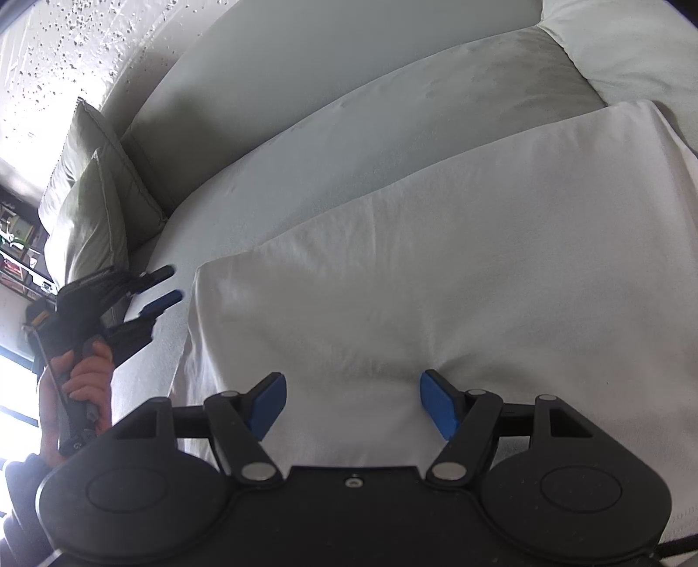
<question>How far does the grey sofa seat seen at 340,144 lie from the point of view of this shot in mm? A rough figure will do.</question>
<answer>317 mm.</answer>
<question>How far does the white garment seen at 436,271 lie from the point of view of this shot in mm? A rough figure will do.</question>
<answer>176 mm.</answer>
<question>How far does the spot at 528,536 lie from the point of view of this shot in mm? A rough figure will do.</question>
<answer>37 mm.</answer>
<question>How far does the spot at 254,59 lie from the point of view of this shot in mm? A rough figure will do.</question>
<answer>401 mm.</answer>
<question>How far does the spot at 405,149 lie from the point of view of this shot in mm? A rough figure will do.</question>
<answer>252 mm.</answer>
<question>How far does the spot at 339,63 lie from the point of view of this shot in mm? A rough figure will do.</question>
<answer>380 mm.</answer>
